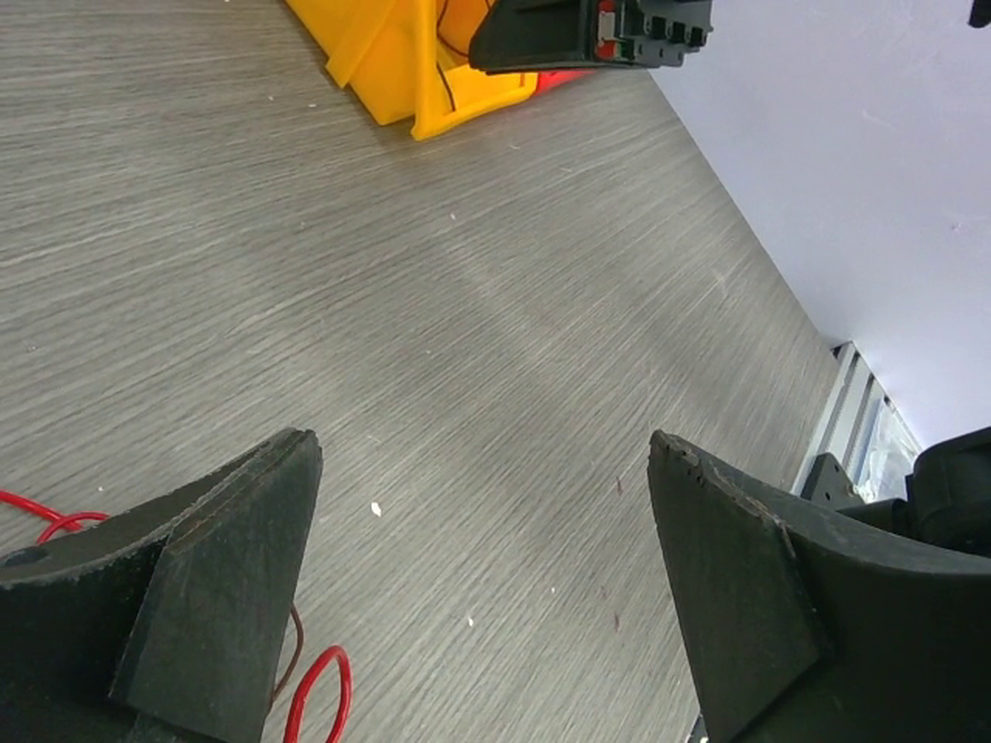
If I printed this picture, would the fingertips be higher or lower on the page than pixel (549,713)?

The fingertips are higher in the picture.

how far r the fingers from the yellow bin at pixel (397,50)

Something like 229 millimetres.

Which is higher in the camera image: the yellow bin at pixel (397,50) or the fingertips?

In the camera image, the yellow bin at pixel (397,50) appears higher than the fingertips.

